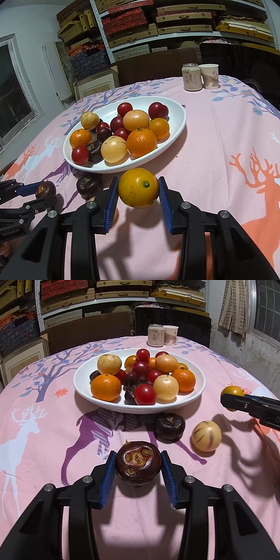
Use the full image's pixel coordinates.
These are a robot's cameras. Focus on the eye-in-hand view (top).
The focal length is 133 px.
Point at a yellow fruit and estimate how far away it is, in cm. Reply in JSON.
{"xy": [138, 187], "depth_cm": 9.8}
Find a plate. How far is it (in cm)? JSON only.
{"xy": [178, 112], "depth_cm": 24.8}
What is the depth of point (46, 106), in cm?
119.0
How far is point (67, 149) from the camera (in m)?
0.24
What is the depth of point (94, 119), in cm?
25.0
